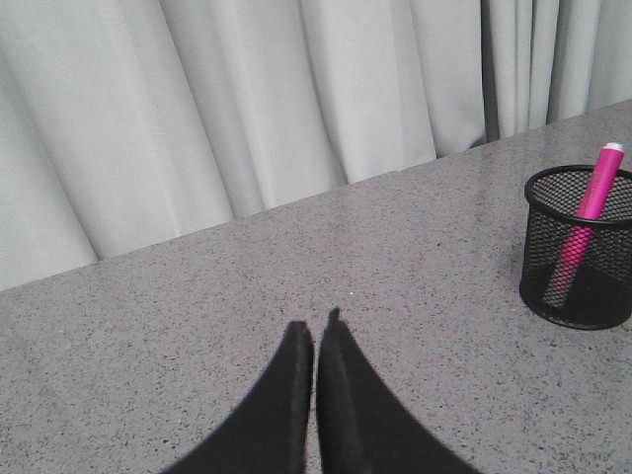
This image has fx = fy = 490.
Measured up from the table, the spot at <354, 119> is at 82 mm.
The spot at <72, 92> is 177 mm above the table.
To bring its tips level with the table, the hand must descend 198 mm.
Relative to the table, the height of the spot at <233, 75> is 165 mm.
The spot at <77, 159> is 108 mm above the table.
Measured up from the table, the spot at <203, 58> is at 185 mm.
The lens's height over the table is 284 mm.
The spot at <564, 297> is 26 mm above the table.
